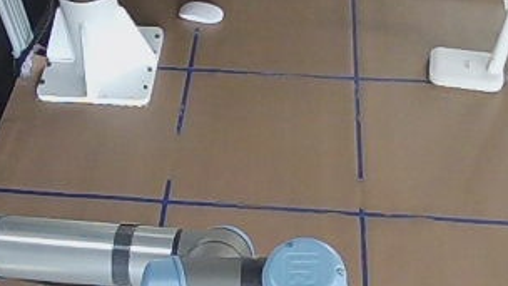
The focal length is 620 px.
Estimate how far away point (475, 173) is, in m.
1.306
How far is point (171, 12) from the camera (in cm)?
161.5
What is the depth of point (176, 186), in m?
1.275
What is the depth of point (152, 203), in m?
1.253
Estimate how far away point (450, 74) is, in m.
1.449
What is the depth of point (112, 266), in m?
0.704
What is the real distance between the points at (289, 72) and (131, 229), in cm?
88.0
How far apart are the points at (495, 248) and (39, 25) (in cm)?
109.4
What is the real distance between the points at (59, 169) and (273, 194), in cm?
45.6
